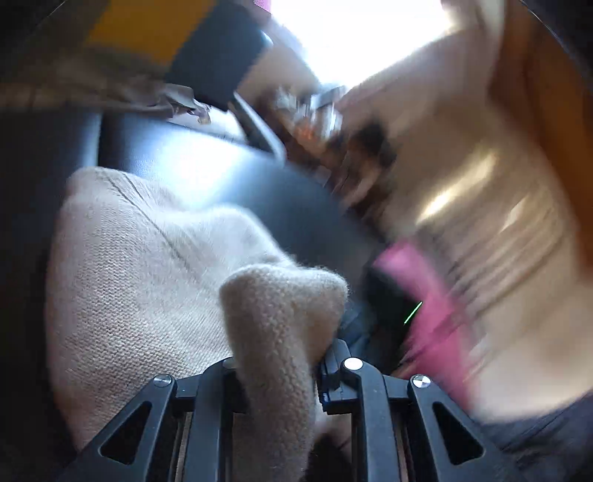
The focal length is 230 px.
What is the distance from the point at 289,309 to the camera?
0.234 ft

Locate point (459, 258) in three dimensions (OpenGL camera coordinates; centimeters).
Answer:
(210.1, -2.5, -230.4)

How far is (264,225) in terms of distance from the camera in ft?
1.313

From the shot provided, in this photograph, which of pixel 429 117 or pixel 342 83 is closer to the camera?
pixel 342 83

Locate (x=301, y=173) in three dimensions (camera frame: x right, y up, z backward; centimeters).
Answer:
(3.3, 29.0, -76.6)

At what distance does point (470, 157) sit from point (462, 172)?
0.280 metres

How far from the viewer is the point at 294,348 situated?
0.224 feet

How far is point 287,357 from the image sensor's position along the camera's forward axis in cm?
6.6

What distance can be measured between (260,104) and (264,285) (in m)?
1.579

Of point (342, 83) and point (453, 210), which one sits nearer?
point (342, 83)

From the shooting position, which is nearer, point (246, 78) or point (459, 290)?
point (246, 78)

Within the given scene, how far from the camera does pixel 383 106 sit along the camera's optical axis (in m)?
1.813

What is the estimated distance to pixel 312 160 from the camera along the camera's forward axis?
1.440m

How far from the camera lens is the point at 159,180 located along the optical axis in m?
0.270

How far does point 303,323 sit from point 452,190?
10.366 feet

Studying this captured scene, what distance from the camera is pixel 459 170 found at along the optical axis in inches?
87.62

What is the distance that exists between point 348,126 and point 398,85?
2.292 ft

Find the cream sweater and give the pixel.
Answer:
(155, 281)
